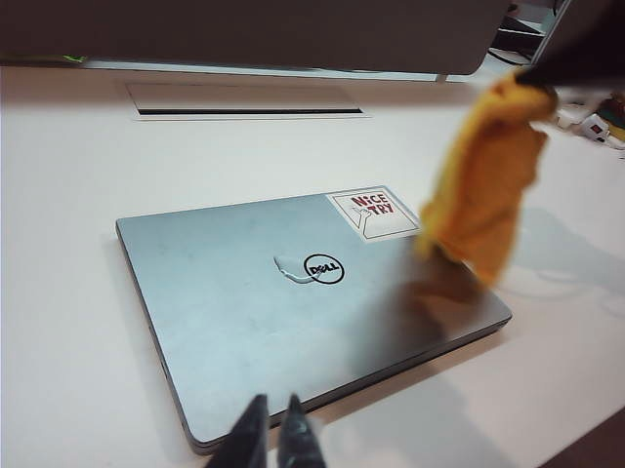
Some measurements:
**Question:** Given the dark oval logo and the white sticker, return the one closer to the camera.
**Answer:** The dark oval logo

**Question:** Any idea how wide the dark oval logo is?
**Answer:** 3.9 cm

